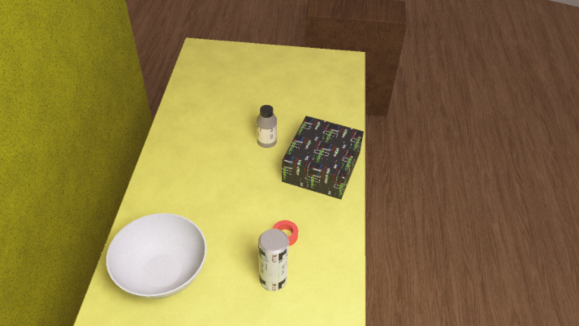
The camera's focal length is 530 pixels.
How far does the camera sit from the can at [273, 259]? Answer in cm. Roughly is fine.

The can at [273, 259] has a depth from the camera of 91 cm.

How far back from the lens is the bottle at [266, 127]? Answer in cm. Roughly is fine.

From the lens, the bottle at [266, 127] is about 120 cm away.

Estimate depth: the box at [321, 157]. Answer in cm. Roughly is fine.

The box at [321, 157] has a depth from the camera of 113 cm.

